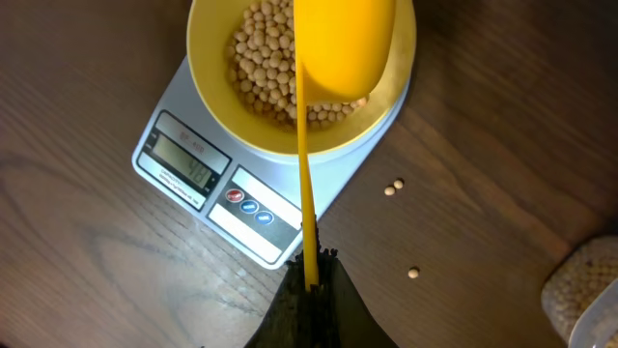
pixel (430, 56) depth (from camera) (centimetres)	23.1
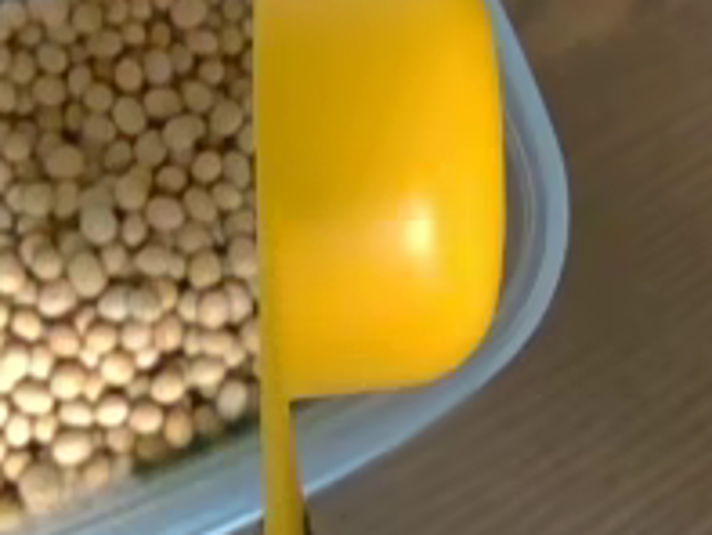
pixel (630, 41) depth (from camera) (centimetres)	31.3
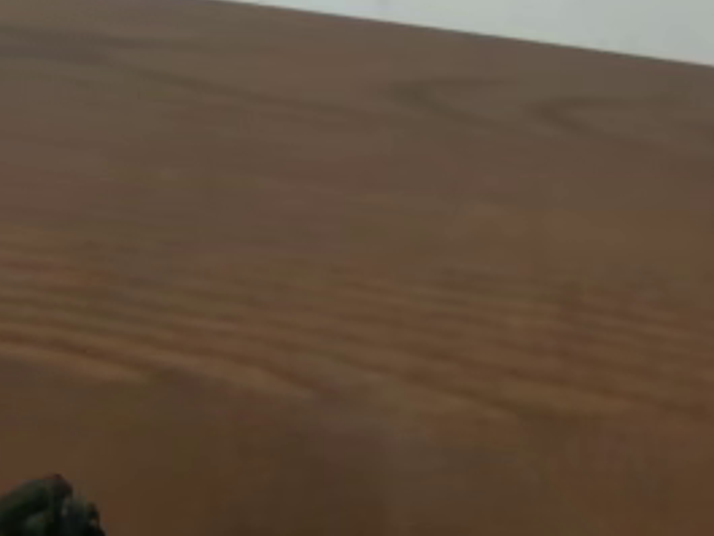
pixel (542, 1) depth (from camera) (centimetres)	57.3
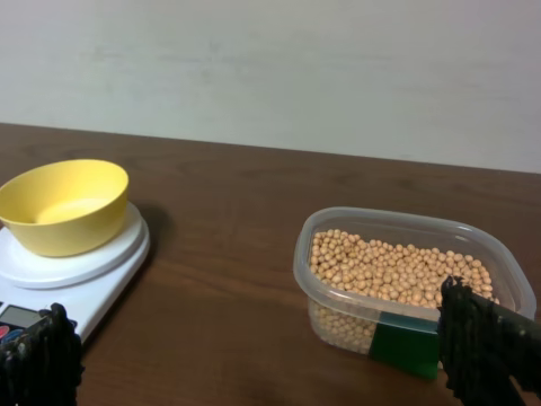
pixel (364, 226) depth (from camera) (centimetres)	33.0
